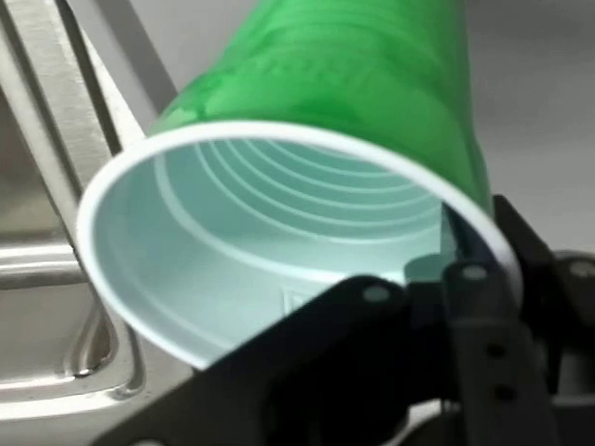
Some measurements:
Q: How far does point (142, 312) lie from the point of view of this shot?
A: approx. 0.175 m
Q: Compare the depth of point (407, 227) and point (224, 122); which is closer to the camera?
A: point (224, 122)
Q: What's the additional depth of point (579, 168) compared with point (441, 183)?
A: approx. 0.253 m
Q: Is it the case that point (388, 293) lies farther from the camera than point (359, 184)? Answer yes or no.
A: no
